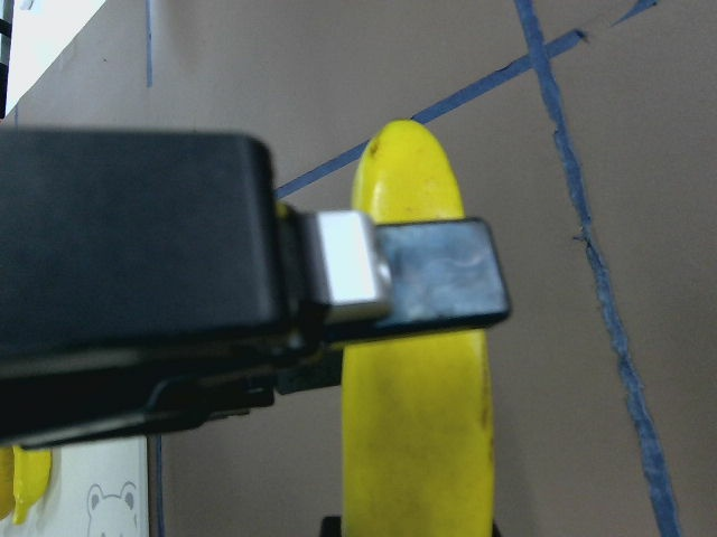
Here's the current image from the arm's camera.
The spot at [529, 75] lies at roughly 0.296 m from the camera.
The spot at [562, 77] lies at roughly 0.283 m from the camera.
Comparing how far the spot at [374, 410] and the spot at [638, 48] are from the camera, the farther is the spot at [638, 48].
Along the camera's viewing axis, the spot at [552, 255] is 0.273 m out.
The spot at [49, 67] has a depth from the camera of 0.789 m.
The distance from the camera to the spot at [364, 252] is 0.090 m.
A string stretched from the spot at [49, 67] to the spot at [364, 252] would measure 0.898 m.
